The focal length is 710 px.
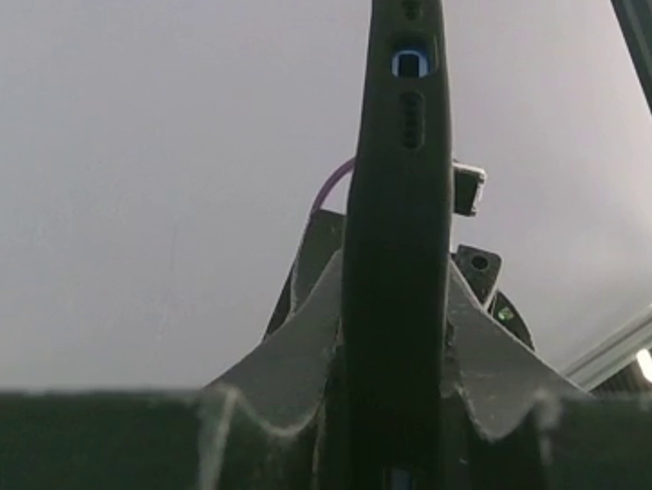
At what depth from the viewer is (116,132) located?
796mm

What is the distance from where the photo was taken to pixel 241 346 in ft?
2.92

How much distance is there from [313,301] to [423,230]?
0.100ft

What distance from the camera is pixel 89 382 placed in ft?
2.81

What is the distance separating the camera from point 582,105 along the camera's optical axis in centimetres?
91.5

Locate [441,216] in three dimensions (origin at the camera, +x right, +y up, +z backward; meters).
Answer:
(0.015, 0.004, -0.089)

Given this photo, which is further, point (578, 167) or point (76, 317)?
point (578, 167)

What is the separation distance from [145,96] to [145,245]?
0.17 metres

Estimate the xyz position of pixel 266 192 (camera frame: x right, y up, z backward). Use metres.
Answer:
(-0.069, 0.063, -0.849)

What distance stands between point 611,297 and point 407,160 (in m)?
1.00

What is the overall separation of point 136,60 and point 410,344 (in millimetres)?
758

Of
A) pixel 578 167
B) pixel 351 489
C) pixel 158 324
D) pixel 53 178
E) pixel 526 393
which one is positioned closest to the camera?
pixel 526 393

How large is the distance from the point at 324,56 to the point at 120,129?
244mm

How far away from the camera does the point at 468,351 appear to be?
0.295 ft

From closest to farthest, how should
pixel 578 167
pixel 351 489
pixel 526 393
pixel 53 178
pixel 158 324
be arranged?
1. pixel 526 393
2. pixel 351 489
3. pixel 53 178
4. pixel 158 324
5. pixel 578 167

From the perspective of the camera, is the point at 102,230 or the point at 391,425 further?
the point at 102,230

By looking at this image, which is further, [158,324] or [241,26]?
[158,324]

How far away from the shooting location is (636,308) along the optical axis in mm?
1015

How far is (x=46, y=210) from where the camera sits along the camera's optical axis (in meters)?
0.80

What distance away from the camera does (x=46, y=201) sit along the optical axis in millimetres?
798

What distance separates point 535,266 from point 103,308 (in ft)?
1.81

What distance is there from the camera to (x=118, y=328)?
84.9 centimetres

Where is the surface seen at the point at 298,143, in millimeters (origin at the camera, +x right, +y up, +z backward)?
(-31, 121, -843)
